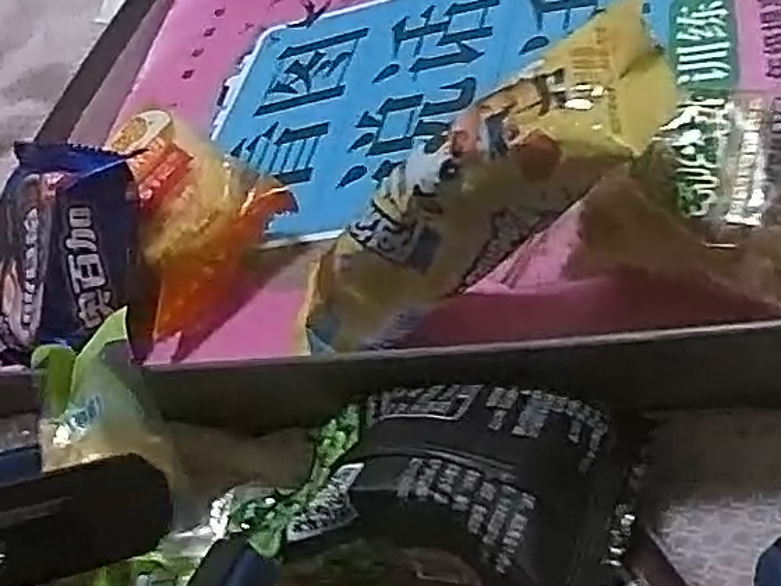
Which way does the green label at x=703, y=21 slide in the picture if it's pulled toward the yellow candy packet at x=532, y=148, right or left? left
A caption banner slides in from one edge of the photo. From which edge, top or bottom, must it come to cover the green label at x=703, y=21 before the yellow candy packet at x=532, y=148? top
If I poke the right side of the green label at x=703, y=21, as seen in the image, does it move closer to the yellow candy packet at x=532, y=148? yes
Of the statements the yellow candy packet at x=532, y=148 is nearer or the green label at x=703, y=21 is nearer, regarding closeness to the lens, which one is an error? the green label is nearer
